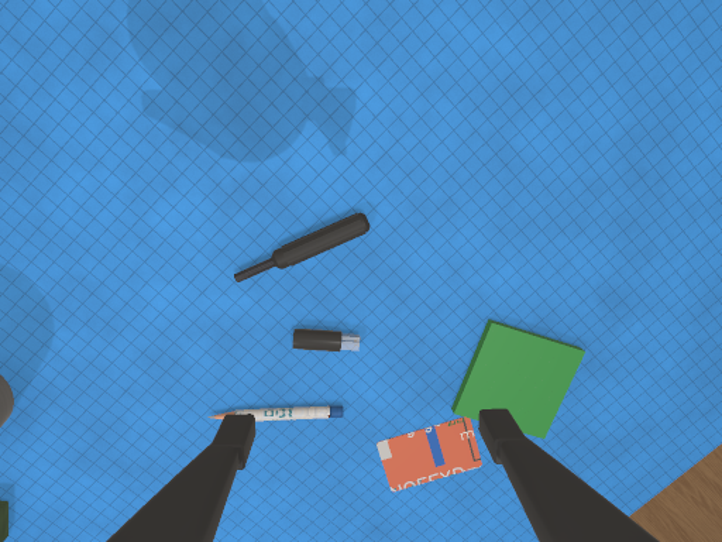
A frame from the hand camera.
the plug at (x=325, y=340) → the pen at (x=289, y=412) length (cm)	7.3
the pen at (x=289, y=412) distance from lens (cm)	41.2
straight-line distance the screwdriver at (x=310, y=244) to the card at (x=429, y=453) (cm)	21.9
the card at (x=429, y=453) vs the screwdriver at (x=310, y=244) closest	screwdriver
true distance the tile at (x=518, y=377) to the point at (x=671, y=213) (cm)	18.2
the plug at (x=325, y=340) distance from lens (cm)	39.2
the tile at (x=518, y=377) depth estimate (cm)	41.6
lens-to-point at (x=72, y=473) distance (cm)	42.4
